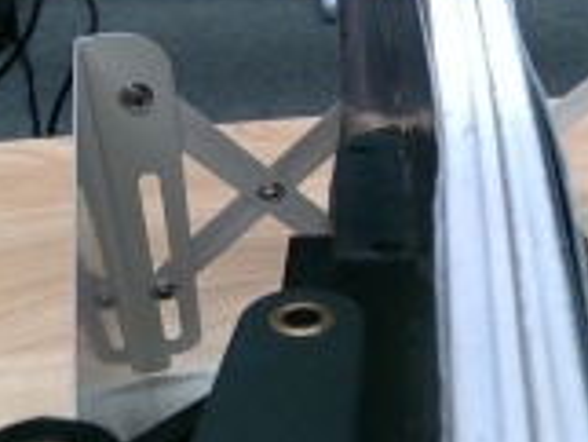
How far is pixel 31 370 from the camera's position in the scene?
1.106ft

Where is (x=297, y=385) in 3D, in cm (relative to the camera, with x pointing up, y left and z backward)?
(-1.4, 0.0, -6.9)

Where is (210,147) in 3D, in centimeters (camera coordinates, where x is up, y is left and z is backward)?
(2.3, 2.6, -25.1)

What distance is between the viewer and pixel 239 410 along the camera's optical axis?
6.6 cm

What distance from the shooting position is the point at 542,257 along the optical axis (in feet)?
0.23

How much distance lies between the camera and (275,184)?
0.871 feet

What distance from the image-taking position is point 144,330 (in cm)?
30.9

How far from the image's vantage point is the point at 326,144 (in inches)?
10.12

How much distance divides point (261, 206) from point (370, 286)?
18.6 cm

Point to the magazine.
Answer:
(454,78)

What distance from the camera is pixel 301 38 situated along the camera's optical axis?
151.2 centimetres

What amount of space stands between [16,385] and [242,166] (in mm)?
146

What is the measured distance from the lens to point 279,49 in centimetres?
148.6

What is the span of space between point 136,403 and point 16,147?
0.550 feet

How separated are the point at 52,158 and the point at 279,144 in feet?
0.38
